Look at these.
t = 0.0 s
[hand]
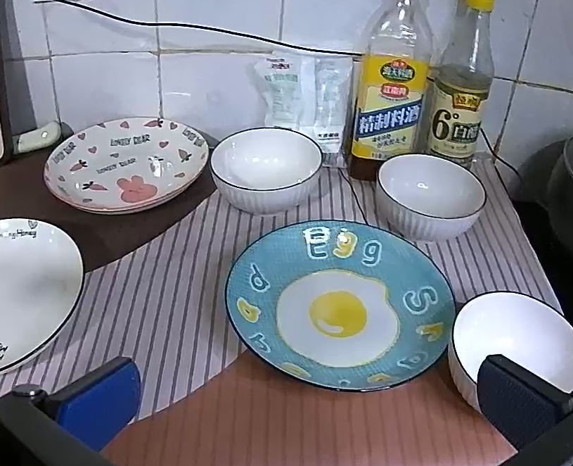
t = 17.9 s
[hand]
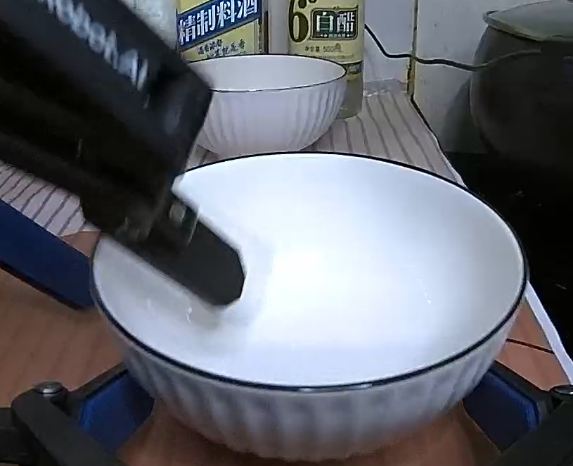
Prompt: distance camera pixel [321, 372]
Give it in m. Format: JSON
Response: {"result_m": 0.137}

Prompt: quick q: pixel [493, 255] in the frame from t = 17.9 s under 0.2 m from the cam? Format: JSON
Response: {"result": true}

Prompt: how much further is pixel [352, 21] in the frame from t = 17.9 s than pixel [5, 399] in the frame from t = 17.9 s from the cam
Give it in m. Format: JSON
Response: {"result_m": 0.234}

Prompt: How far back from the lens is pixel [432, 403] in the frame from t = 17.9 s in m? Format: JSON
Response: {"result_m": 0.090}

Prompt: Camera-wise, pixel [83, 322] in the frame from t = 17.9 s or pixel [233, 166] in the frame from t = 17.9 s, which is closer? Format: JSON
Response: {"result": "pixel [233, 166] in the frame from t = 17.9 s"}

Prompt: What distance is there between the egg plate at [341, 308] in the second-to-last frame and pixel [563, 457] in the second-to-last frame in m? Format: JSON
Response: {"result_m": 0.399}

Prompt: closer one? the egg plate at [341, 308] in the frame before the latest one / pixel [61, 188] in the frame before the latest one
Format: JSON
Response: {"result": "egg plate at [341, 308] in the frame before the latest one"}

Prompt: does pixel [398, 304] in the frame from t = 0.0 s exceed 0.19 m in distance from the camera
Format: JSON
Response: {"result": true}

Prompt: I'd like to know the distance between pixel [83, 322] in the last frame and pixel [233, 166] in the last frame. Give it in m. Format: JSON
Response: {"result_m": 0.091}

